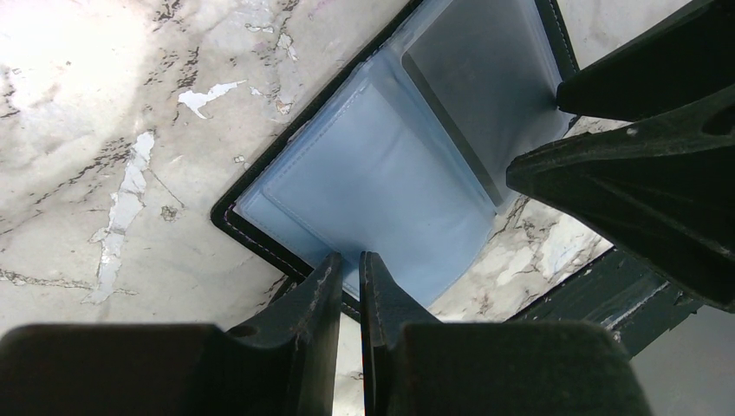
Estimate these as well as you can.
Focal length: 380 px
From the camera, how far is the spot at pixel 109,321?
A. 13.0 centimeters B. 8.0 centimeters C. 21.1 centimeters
A
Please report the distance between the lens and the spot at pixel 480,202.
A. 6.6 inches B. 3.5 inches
A
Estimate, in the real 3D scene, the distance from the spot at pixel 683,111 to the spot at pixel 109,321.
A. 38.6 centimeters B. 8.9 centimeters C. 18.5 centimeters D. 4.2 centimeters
C
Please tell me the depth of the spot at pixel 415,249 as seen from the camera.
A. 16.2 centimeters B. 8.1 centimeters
A
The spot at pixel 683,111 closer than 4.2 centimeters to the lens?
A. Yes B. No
B
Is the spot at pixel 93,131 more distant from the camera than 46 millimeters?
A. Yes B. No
A
